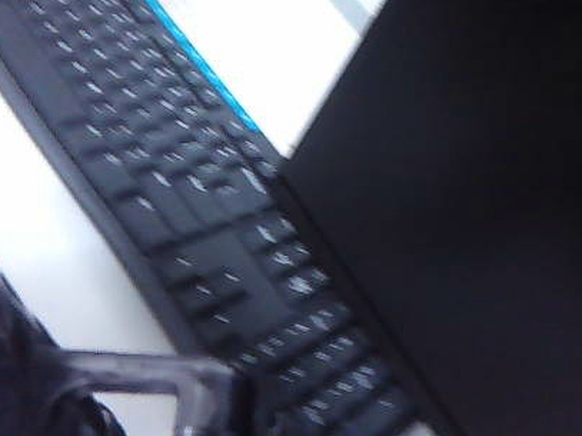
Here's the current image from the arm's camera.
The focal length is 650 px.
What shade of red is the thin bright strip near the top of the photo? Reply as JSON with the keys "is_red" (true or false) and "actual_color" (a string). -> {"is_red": false, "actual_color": "bright blue"}
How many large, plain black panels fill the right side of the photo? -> Just one
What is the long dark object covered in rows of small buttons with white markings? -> A computer keyboard
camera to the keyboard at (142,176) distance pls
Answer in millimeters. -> Roughly 379 mm
